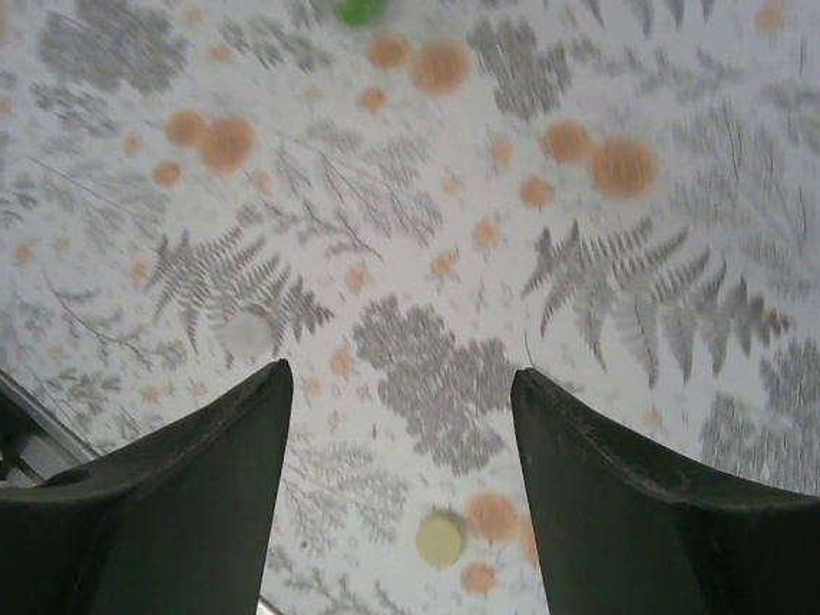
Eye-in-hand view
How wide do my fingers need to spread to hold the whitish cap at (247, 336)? ~3.7 centimeters.
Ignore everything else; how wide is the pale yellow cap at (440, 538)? ~3.1 centimeters.
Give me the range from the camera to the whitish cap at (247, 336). ~41.2 centimeters.
